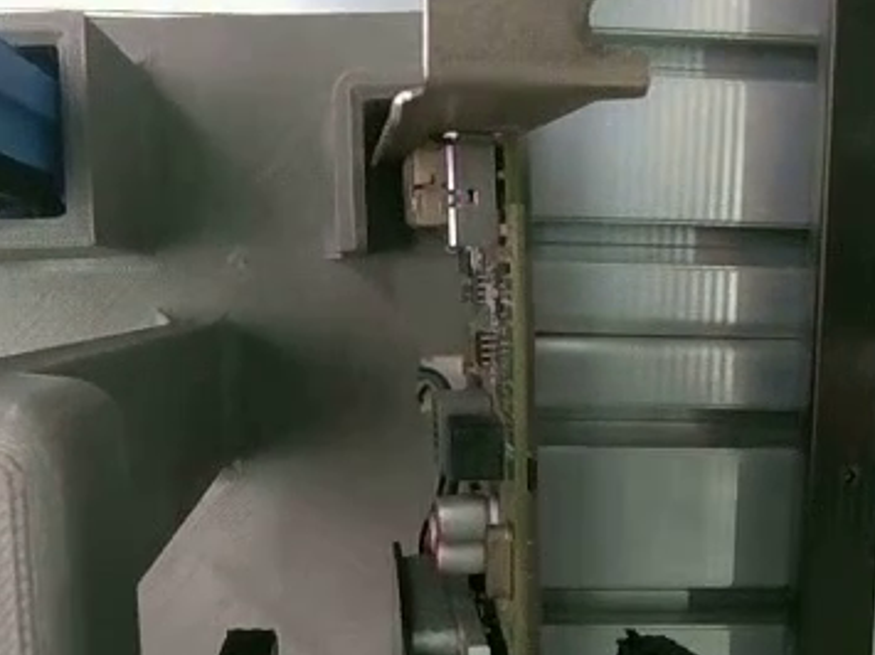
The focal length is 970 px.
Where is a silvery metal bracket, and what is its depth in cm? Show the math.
Position in the image: (516, 60)
Endpoints: (423, 48), (644, 54)
Size in the image = √((644 − 423)² + (54 − 48)²) = 221 px
Actual size ≈ 1.9 cm
Distance = focal length × actual size / size in the image = 970 × 1.9 / 221 = 8.3 cm
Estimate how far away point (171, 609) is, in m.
0.20
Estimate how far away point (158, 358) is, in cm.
13.4
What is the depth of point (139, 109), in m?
0.18
